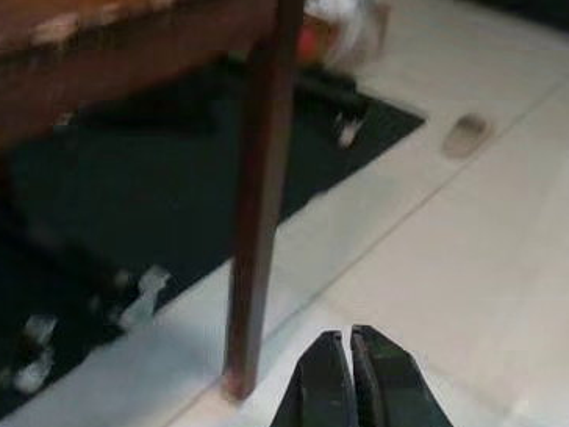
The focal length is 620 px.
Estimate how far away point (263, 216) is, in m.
0.756
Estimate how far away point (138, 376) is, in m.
1.036
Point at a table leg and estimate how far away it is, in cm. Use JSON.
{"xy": [272, 57], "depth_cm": 61.5}
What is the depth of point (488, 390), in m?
1.083
